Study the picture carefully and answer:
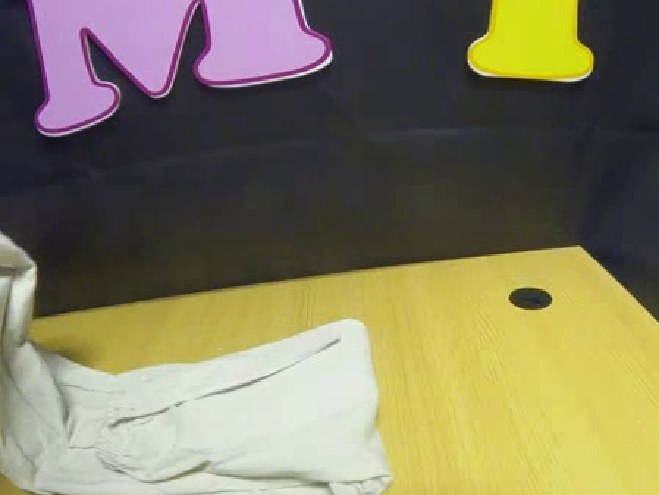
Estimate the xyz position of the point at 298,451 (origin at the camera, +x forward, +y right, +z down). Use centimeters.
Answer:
(33.9, -2.7, 18.2)

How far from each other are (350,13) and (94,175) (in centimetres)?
38.4

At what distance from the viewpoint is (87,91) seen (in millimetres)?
484

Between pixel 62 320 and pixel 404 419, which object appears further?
pixel 62 320

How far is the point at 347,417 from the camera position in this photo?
0.370 metres

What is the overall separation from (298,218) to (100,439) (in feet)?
1.292

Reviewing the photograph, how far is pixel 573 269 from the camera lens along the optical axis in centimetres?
59.9

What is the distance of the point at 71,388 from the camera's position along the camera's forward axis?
19.82 inches

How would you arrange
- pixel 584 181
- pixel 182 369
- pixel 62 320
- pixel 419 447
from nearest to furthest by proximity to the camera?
pixel 419 447, pixel 182 369, pixel 584 181, pixel 62 320

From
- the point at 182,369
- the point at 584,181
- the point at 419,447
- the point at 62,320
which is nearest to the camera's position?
the point at 419,447

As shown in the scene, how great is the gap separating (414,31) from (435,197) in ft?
0.820

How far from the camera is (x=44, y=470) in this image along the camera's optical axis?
392 millimetres

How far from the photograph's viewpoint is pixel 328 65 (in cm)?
49.5

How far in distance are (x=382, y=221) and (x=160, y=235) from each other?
1.012 feet

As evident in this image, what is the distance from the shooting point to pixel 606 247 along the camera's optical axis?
63.9 cm

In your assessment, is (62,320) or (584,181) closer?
(584,181)

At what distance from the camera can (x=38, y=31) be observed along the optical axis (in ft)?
1.390

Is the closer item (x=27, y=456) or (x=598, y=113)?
(x=27, y=456)

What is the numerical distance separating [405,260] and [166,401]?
40.5 cm

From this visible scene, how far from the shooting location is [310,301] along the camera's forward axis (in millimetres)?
639

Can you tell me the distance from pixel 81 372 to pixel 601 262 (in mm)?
778

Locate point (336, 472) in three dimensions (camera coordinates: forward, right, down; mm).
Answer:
(324, 3, 195)

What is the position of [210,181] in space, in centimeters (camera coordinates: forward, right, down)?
(58.5, -15.1, -9.9)
